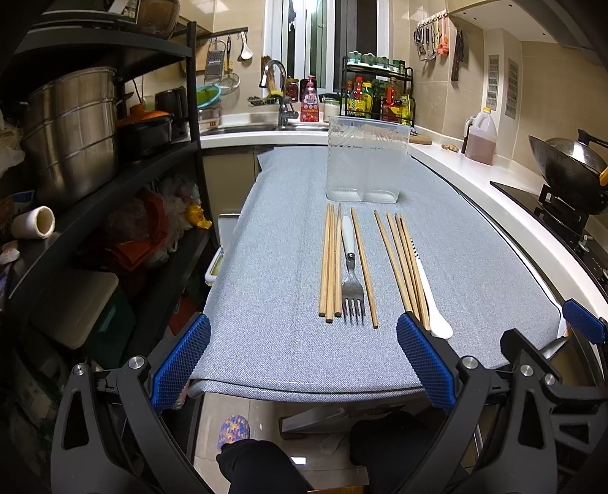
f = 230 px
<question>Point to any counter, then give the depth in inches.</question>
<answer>(x=274, y=289), 9.6 in</answer>
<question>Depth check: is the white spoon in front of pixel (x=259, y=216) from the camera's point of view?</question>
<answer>yes</answer>
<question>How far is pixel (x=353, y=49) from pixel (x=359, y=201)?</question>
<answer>51.4 in</answer>
